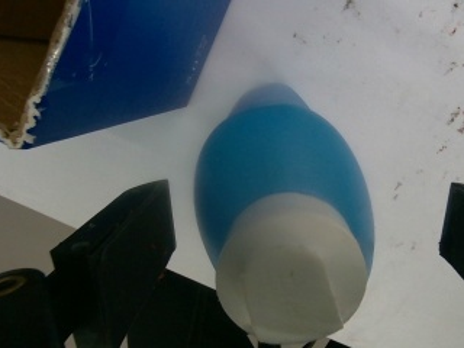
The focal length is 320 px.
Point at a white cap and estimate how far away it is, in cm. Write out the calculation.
Location: (292, 270)
Endpoints: (221, 303), (352, 238)
Size in pixels = √((352 - 221)² + (303 - 238)²) = 146 px
True size ≈ 2.8 cm
Distance = focal length · true size / size in pixels = 320 · 2.8 / 146 = 6.1 cm
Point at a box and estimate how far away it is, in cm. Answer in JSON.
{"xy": [84, 65], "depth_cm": 8.9}
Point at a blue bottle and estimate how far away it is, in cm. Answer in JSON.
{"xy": [284, 219], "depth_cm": 6.3}
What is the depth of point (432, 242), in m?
0.28
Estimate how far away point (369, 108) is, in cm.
24.4
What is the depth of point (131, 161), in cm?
25.4
